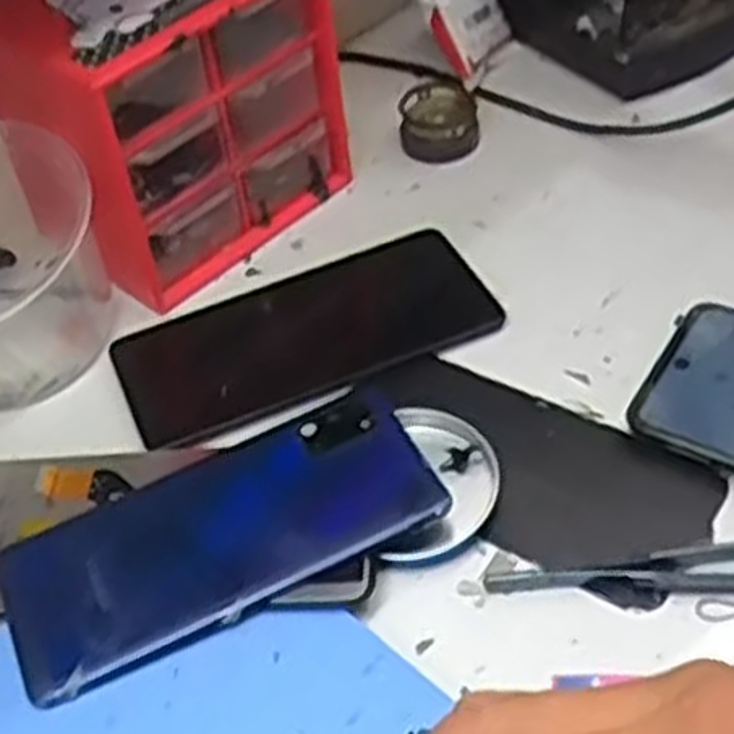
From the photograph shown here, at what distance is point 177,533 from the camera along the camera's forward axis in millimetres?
409

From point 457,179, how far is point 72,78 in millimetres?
199

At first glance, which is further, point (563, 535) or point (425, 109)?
point (425, 109)

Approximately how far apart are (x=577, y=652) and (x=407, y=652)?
0.181 ft

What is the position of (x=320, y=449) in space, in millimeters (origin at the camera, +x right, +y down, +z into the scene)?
(-18, 31, 427)

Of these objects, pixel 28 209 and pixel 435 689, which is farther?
pixel 28 209

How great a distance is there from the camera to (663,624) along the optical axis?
38.3 cm

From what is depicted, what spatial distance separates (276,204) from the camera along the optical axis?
1.848ft

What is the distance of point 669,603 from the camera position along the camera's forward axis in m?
0.386

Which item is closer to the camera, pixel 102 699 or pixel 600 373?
pixel 102 699

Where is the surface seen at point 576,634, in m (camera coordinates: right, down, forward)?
(0.068, 0.088, 0.383)

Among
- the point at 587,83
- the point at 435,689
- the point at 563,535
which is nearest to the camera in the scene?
the point at 435,689

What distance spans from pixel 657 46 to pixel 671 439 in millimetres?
255

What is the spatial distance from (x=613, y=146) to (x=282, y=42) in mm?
170

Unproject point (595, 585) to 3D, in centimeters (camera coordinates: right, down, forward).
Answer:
(7.6, 7.3, 39.2)

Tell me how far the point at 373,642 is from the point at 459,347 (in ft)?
0.476

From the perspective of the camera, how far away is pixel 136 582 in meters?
0.394

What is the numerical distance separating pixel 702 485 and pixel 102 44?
284 millimetres

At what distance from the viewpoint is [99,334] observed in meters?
0.499

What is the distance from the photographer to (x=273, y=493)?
418 mm

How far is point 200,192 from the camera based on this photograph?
1.664 feet

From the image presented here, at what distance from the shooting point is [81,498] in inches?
16.90

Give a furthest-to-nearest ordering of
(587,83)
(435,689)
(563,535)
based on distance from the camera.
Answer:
(587,83)
(563,535)
(435,689)
